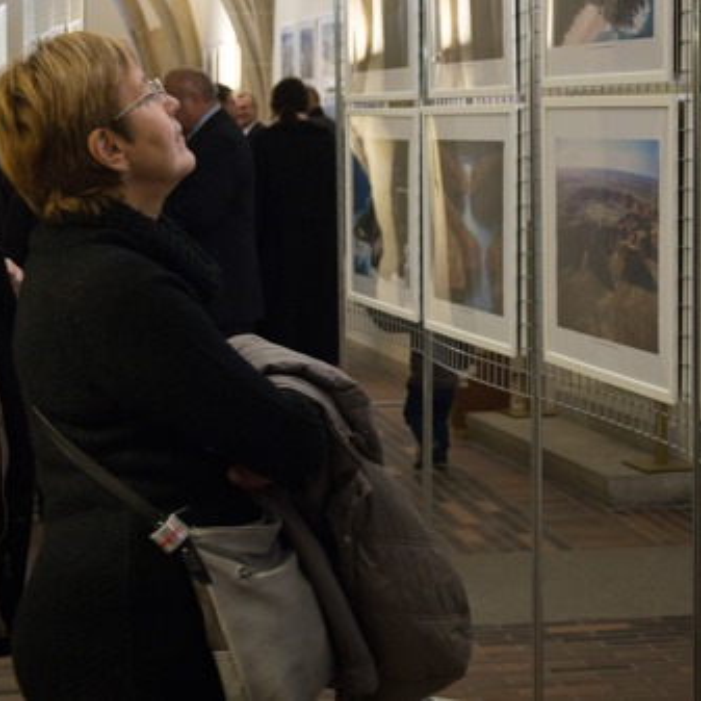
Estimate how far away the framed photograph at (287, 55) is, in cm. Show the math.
Endpoints: (285, 26), (285, 78)
Physical size ≈ 38.1 cm
Apparent size = 78 - 26 = 52 px
Focal length ≈ 1950 px
Distance = focal length · physical size / apparent size = 1950 · 38.1 / 52 = 1428.8 cm
